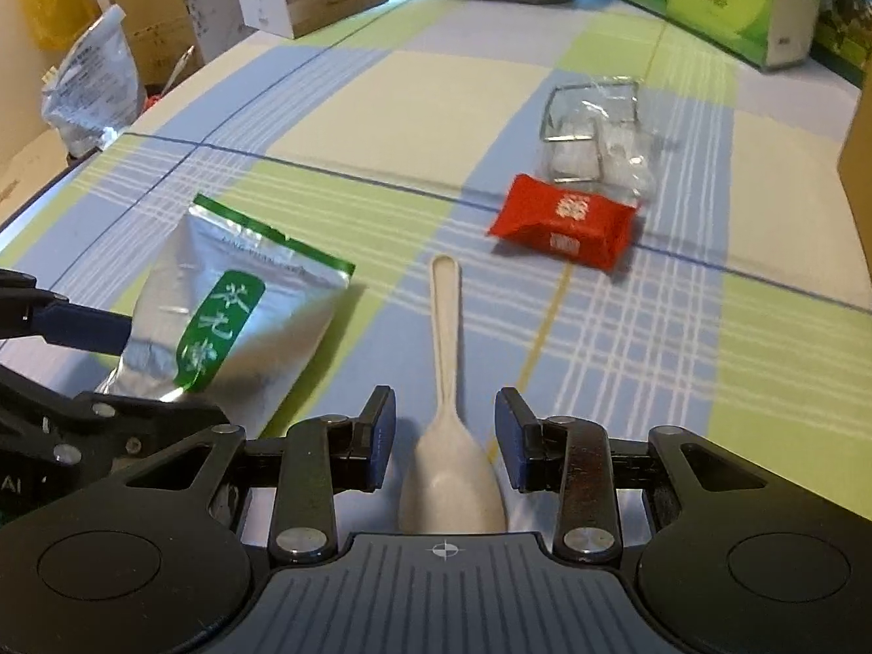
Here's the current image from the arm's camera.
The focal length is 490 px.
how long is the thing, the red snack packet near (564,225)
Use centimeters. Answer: Around 6.4 centimetres.
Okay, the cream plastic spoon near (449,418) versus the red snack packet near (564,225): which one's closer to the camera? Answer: The cream plastic spoon.
